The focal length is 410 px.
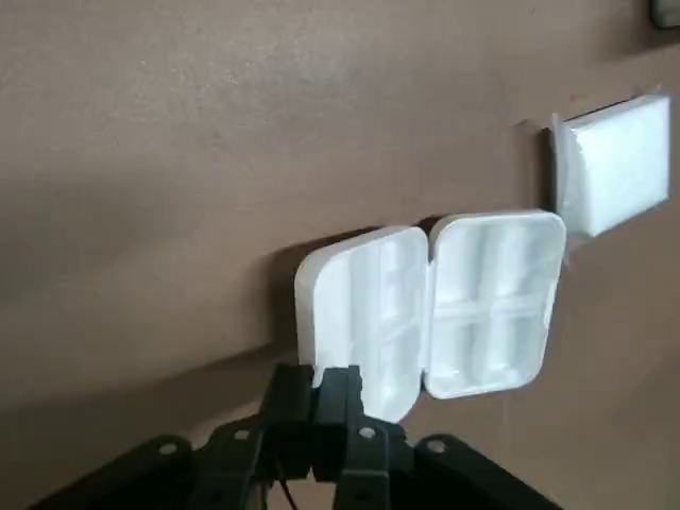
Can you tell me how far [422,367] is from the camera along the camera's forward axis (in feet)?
0.758

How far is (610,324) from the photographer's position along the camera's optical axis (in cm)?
33.8

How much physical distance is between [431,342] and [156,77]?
0.182 meters

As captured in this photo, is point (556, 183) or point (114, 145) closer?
point (114, 145)

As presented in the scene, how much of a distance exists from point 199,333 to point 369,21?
0.510 feet

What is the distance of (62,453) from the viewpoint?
163 millimetres

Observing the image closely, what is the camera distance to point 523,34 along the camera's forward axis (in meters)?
0.222

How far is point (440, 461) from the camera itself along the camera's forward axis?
3.66 inches

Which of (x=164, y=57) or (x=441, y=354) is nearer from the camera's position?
(x=164, y=57)

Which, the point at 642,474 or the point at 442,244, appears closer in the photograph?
the point at 442,244

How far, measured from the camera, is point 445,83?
0.206 meters

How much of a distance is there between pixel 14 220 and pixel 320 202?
114 mm

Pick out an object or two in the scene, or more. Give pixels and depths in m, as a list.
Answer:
- medicine box (435, 307): 0.225 m
- triangular bandage (614, 165): 0.250 m

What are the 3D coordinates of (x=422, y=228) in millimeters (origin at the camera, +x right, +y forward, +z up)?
(42, 221, 16)

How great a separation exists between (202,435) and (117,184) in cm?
11.8

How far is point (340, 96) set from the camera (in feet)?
0.597

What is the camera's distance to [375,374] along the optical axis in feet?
0.674

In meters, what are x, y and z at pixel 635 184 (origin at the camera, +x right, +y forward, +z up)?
(0.189, 0.263, 0.049)
